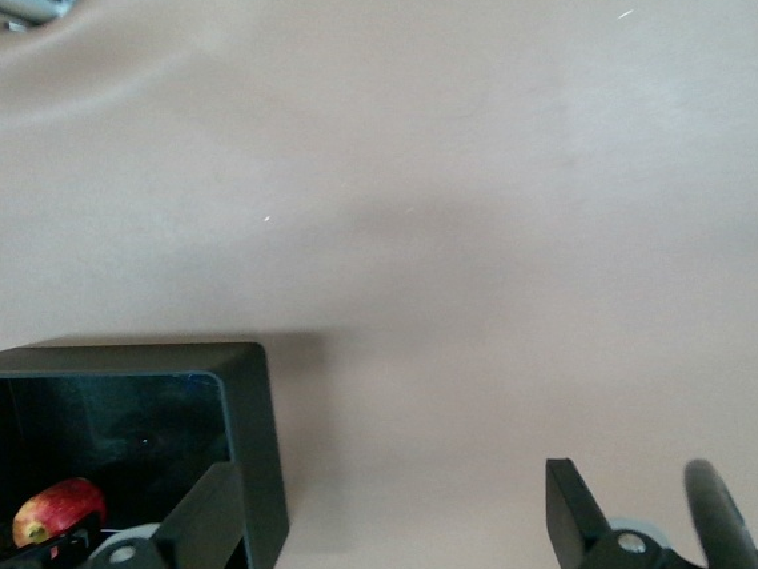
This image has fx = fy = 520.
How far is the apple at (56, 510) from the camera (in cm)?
55.3
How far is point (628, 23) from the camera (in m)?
0.42
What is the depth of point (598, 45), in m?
0.43
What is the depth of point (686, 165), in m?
0.44
